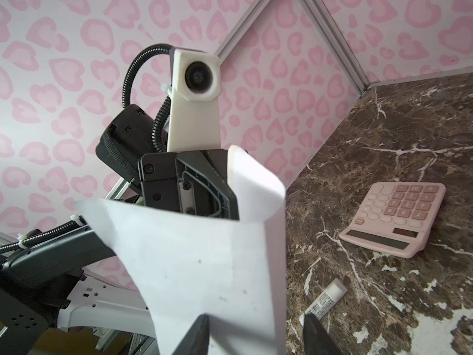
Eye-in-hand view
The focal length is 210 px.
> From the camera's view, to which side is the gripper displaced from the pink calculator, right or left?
Left.
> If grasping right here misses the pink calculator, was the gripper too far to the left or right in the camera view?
Left.
